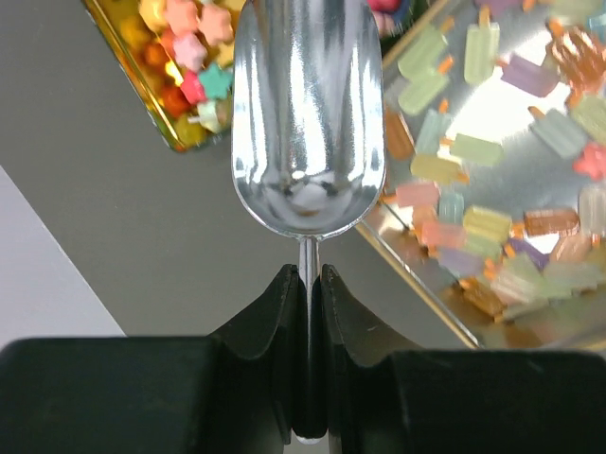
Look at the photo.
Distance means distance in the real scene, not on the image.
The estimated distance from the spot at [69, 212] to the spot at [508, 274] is 17 in.
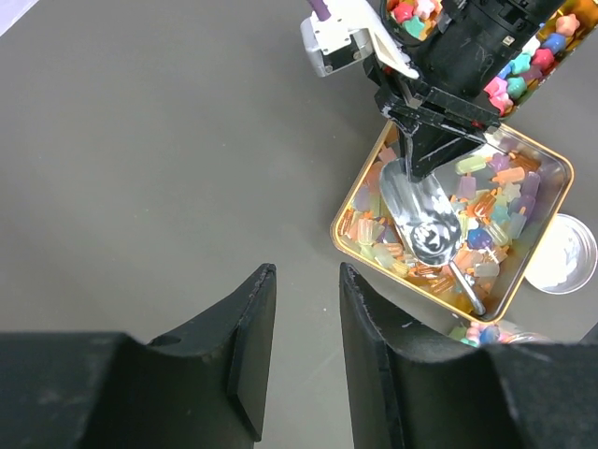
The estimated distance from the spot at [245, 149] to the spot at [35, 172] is 9 in.
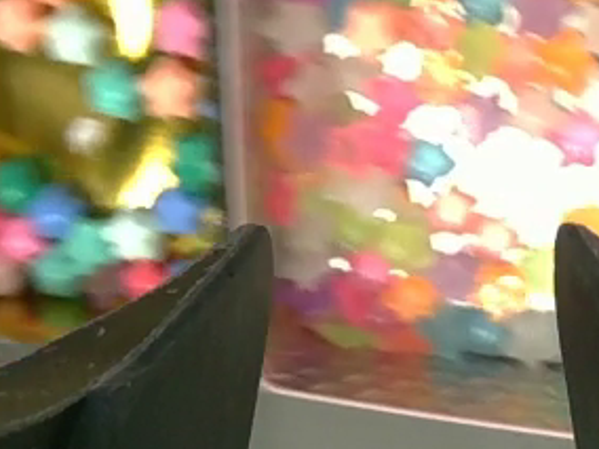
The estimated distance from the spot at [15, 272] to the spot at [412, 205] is 7 in.
